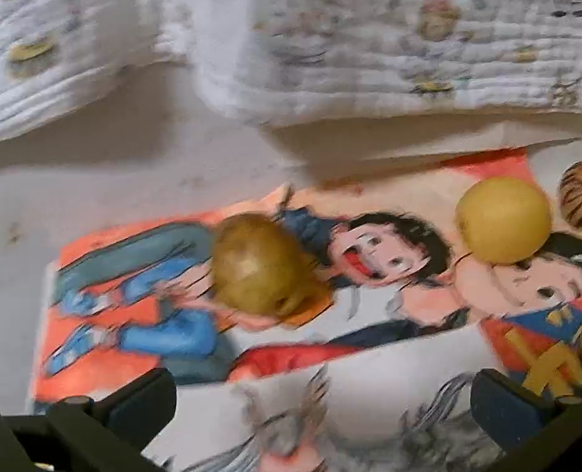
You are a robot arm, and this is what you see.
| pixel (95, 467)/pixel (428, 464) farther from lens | pixel (428, 464) |
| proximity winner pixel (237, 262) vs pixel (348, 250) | pixel (237, 262) |
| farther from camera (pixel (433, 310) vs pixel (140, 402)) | pixel (433, 310) |
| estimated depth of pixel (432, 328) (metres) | 0.236 |
